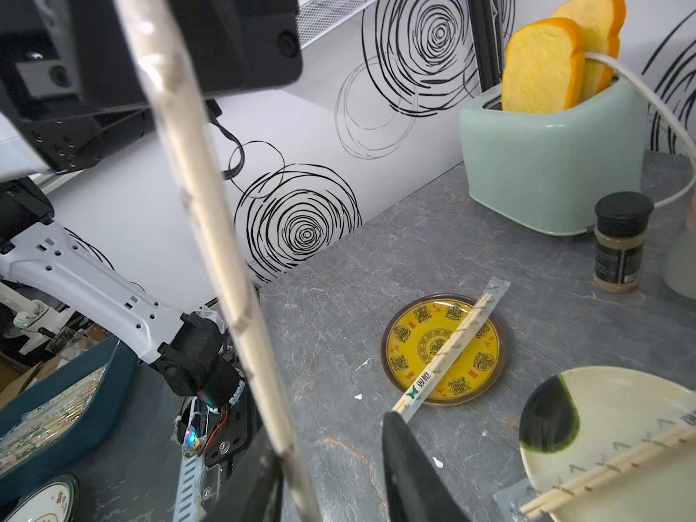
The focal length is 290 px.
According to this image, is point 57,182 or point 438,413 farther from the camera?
point 57,182

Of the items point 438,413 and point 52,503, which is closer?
point 438,413

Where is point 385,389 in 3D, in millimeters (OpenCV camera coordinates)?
(47, 154, 378)

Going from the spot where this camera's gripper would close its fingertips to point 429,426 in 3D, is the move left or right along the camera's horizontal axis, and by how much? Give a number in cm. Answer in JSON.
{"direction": "right", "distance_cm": 9.3}

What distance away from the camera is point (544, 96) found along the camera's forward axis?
0.37 m

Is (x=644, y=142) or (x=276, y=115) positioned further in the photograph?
(x=276, y=115)

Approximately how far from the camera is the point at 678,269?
31.5 centimetres

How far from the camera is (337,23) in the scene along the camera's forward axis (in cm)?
53.3

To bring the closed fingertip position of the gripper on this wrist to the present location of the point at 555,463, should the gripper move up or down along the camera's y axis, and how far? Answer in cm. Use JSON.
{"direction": "down", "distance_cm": 11.3}

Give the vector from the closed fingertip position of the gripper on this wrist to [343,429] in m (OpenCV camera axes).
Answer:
(-0.002, 0.145, 0.268)

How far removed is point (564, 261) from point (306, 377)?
39.1 centimetres

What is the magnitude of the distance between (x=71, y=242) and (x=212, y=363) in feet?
0.74

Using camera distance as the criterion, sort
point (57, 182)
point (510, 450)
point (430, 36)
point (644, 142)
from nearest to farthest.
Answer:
point (510, 450) < point (644, 142) < point (57, 182) < point (430, 36)

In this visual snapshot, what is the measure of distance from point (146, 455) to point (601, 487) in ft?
1.92

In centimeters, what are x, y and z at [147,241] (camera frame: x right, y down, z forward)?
(-44.8, -4.0, 62.8)

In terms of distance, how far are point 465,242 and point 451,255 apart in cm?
3.5

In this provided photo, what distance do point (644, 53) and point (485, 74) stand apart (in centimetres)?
28.4

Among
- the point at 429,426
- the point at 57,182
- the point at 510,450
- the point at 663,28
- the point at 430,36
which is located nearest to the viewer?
the point at 510,450

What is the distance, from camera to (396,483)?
76 millimetres

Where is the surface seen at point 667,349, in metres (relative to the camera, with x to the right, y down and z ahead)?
(0.303, 0.079, 0.294)

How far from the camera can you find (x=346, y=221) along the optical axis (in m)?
0.75

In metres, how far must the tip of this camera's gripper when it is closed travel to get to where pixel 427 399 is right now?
0.27

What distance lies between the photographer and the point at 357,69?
617 mm

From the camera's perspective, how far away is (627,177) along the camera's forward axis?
0.37 m

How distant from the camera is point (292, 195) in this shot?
684 millimetres

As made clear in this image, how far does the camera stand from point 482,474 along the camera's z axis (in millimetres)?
281

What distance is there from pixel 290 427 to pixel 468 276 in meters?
0.42
